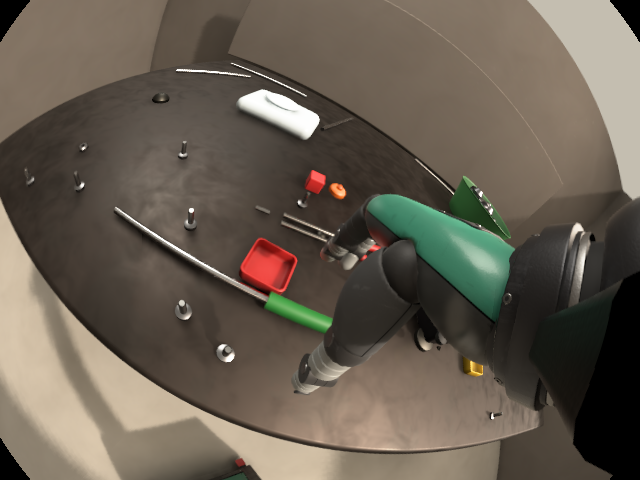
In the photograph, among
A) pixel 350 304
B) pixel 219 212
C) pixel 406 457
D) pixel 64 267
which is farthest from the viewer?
pixel 406 457

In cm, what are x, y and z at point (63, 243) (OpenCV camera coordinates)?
(-37.3, 0.5, 17.5)

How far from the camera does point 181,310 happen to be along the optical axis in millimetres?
219

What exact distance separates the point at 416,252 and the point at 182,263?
299 mm

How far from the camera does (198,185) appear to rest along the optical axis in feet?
1.200

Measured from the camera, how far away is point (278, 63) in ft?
3.514

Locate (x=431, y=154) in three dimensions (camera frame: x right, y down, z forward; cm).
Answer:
(70.2, -53.9, 124.0)

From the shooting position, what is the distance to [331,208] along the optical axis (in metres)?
0.509

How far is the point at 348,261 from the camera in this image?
253mm

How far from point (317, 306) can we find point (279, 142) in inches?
18.09

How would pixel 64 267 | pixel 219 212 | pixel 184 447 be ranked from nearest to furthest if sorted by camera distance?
pixel 64 267
pixel 219 212
pixel 184 447

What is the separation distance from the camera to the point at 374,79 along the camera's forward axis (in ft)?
3.392

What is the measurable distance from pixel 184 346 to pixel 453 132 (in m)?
1.527

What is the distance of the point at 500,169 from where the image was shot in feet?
3.707

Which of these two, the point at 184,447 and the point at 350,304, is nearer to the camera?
the point at 350,304

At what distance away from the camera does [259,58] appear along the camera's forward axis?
106.0 cm

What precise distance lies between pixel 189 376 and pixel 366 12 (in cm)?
154.7

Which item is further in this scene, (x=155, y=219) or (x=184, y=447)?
(x=184, y=447)

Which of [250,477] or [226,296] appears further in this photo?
[250,477]

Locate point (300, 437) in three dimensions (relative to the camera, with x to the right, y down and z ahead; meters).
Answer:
(-0.024, 0.247, 0.207)

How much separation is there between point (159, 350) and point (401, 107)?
4.723 feet

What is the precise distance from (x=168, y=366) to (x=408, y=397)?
0.369 metres

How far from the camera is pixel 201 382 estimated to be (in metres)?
0.200
